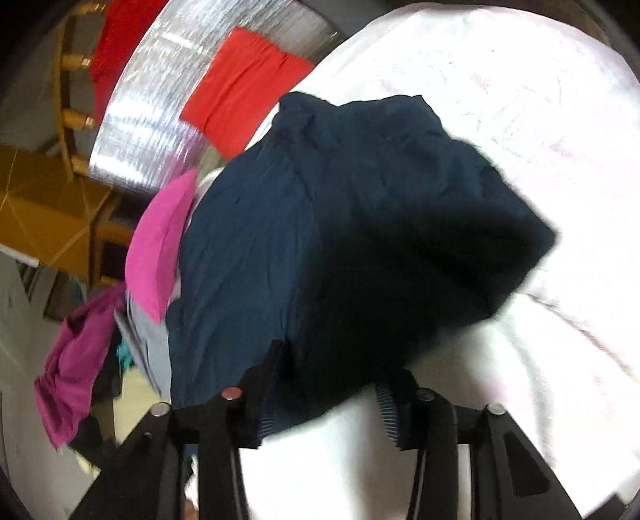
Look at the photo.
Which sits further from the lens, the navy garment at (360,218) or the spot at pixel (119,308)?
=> The spot at pixel (119,308).
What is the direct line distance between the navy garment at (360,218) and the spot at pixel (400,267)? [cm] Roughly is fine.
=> 4cm.
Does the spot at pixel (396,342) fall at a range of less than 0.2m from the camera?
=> Yes.
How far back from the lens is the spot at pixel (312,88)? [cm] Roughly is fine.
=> 45cm.
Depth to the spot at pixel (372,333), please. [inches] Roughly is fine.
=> 5in.
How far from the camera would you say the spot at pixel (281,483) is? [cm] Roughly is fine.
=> 18cm.
